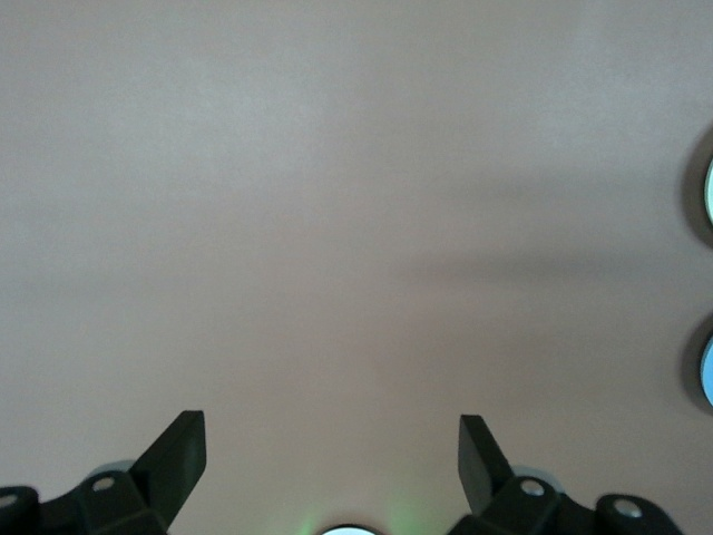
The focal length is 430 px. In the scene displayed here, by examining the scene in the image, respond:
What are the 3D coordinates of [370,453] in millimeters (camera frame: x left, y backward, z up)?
(-15, -643, -270)

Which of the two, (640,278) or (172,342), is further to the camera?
(172,342)

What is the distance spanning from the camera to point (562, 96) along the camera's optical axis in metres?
0.52

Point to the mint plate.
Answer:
(709, 191)

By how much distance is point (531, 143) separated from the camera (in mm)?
537

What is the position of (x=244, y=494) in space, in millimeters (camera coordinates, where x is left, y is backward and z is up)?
(180, -669, -346)

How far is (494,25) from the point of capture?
50.6 centimetres

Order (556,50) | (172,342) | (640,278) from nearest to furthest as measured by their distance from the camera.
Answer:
(556,50) < (640,278) < (172,342)

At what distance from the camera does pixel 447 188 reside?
1.810ft

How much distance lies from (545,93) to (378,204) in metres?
0.24

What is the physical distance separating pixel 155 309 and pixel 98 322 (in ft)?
0.29

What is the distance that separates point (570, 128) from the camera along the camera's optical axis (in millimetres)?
531

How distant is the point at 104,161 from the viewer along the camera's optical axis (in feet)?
1.83

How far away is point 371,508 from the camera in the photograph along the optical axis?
0.66 metres

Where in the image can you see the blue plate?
(706, 373)

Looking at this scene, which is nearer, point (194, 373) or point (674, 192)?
point (674, 192)

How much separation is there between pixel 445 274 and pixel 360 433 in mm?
267

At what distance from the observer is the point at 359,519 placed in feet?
2.19

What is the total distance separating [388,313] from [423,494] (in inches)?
11.54
